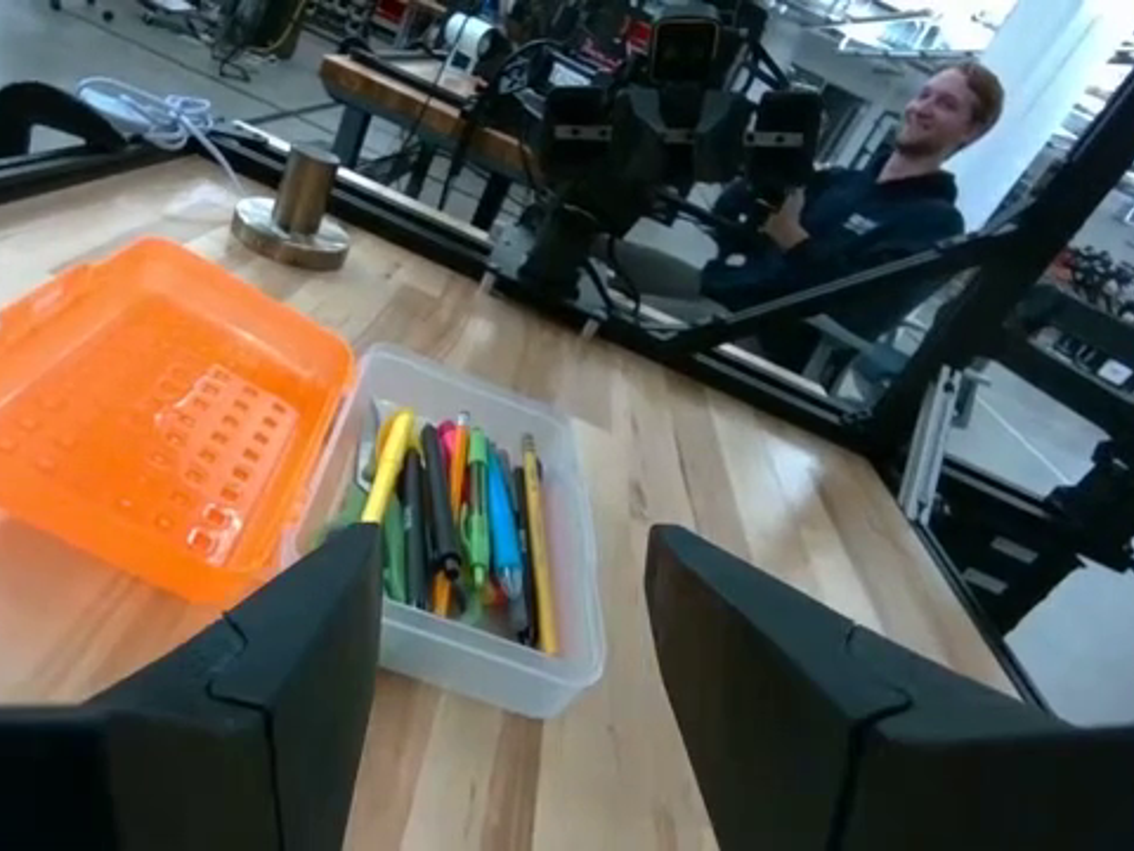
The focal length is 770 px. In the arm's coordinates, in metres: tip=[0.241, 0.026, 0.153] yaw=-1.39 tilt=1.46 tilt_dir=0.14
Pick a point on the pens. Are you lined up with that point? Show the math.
Pens: pixel (452, 511)
Where the gripper would land if lowered straight down: below the picture
Error right in the picture ≈ 0.034 m
Error up in the picture ≈ 0.215 m
Picture right, in the arm's axes = (cos(yaw), sin(yaw)) = (cos(-1.39), sin(-1.39)) = (0.180, -0.984)
Picture up, in the arm's axes = (-sin(yaw), cos(yaw)) = (0.984, 0.180)
Move = error right × picture right + error up × picture up = 0.034 × (0.180, -0.984) + 0.215 × (0.984, 0.180) = (0.218, 0.005) m
New position = tip + move = (0.241, 0.026) + (0.218, 0.005) = (0.459, 0.031) m
Length of the move = √(0.218² + 0.005²) = 0.218 m
Lined up (within 0.02 m)? 0.218 ≥ 0.02, so no
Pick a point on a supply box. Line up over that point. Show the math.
Supply box: pixel (494, 670)
Where the gripper would land if lowered straight down: below the picture
Error right in the picture ≈ 0.055 m
Error up in the picture ≈ 0.126 m
Picture right, in the arm's axes = (cos(yaw), sin(yaw)) = (cos(-1.39), sin(-1.39)) = (0.180, -0.984)
Picture up, in the arm's axes = (-sin(yaw), cos(yaw)) = (0.984, 0.180)
Move = error right × picture right + error up × picture up = 0.055 × (0.180, -0.984) + 0.126 × (0.984, 0.180) = (0.134, -0.031) m
New position = tip + move = (0.241, 0.026) + (0.134, -0.031) = (0.375, -0.005) m
Length of the move = √(0.134² + (-0.031)²) = 0.138 m
Lined up already (within 0.02 m)? 0.138 ≥ 0.02, so no
